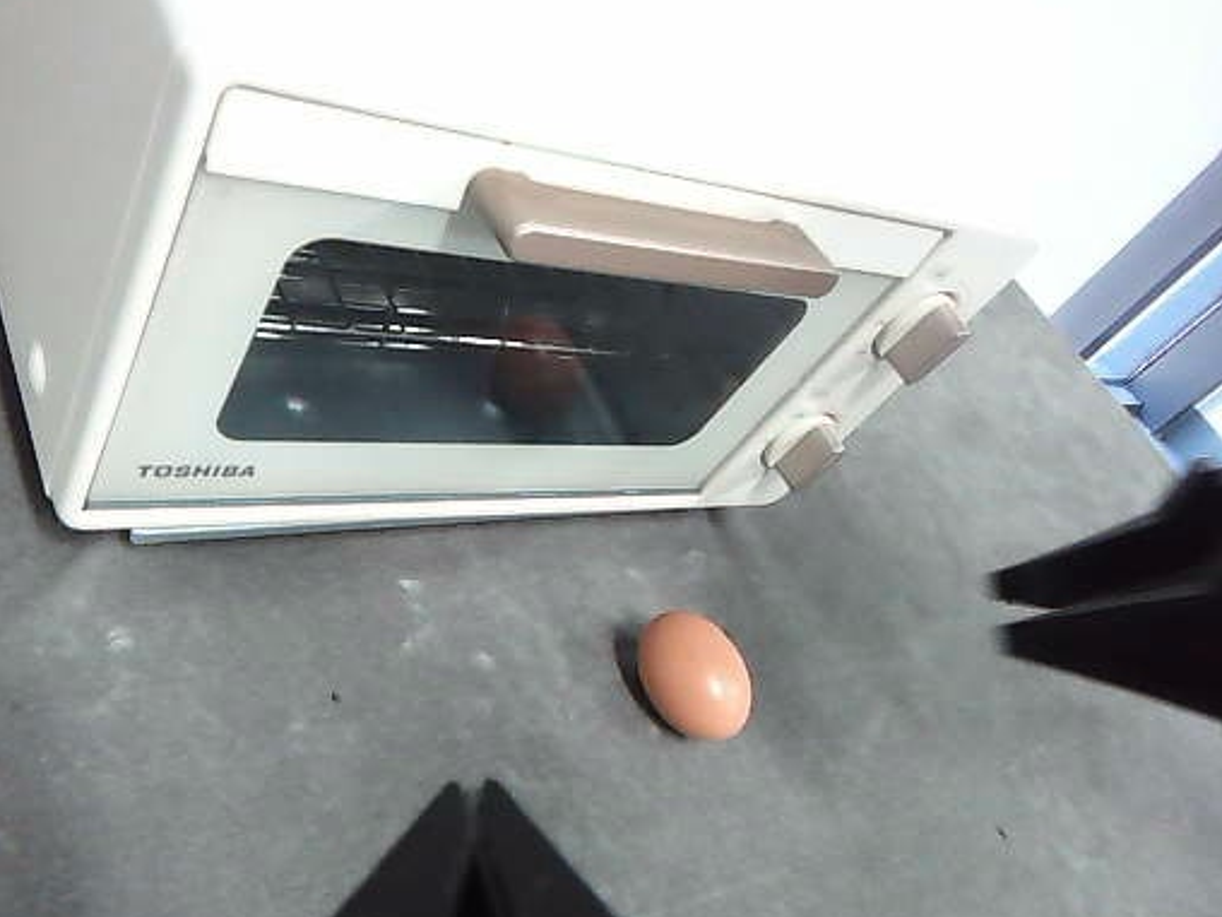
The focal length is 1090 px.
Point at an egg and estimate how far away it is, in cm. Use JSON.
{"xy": [693, 677], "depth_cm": 46.2}
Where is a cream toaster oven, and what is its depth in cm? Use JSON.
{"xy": [352, 251], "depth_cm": 31.1}
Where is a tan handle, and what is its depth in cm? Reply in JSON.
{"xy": [544, 222], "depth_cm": 29.3}
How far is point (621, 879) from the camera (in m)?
0.419
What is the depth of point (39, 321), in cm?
35.9
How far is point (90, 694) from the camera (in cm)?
36.3
